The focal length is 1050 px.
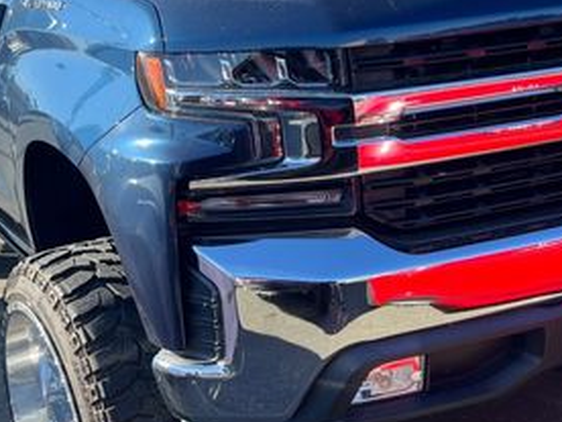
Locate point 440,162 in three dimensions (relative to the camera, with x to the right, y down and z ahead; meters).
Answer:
(0.34, -0.10, 2.22)

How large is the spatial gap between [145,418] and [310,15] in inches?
40.0

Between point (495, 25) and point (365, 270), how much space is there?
0.58 metres

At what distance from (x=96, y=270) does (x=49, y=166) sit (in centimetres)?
59

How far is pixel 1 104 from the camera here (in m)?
3.25

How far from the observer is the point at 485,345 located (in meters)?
2.28

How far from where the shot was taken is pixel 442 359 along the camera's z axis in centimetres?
225

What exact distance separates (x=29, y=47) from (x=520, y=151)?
1.48 m

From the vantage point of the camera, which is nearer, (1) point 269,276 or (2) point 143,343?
(1) point 269,276

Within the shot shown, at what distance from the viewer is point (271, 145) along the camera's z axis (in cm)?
218

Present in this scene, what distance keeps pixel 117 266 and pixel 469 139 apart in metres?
0.95

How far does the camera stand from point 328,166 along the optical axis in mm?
2169

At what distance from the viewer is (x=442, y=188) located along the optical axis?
7.43ft

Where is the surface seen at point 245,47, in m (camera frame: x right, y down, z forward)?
(-0.07, -0.34, 2.17)

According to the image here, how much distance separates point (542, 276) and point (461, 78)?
455 millimetres

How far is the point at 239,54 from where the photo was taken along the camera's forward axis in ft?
7.15

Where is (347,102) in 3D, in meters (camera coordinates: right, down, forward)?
(0.14, -0.22, 2.15)

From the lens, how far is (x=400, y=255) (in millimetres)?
2151

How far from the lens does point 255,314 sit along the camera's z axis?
2137 mm
